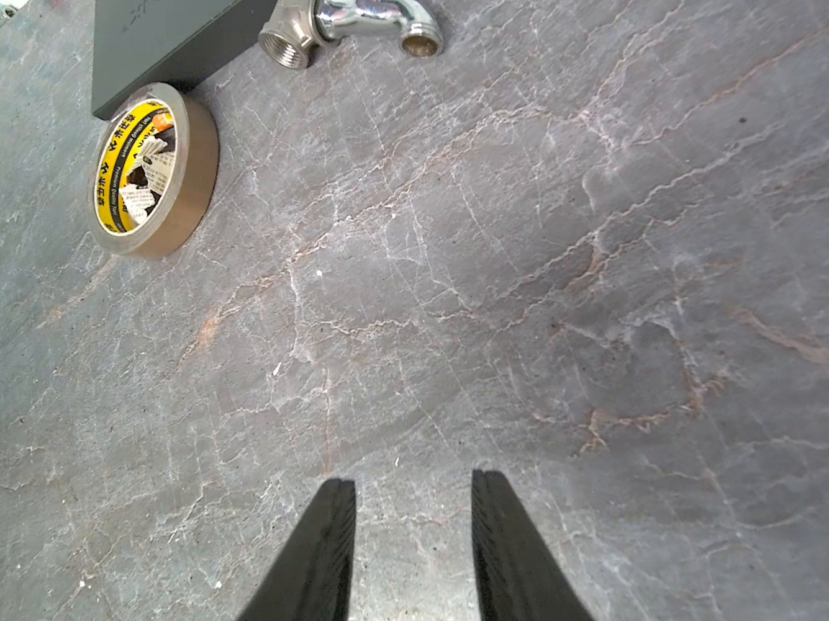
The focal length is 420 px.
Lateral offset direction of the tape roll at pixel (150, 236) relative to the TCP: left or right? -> Left.
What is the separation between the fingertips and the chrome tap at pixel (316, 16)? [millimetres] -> 210 millimetres.
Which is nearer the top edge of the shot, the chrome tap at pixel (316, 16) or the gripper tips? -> The chrome tap at pixel (316, 16).
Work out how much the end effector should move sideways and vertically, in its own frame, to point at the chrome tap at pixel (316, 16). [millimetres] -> 50 millimetres left, then 101 millimetres up.
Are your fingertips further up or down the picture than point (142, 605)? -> Up.
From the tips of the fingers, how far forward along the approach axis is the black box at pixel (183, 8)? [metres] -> 0.234 metres.
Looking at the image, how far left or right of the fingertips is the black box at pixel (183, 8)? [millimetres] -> 144 millimetres left.
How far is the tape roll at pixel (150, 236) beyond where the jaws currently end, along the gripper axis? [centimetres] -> 16.0 centimetres.
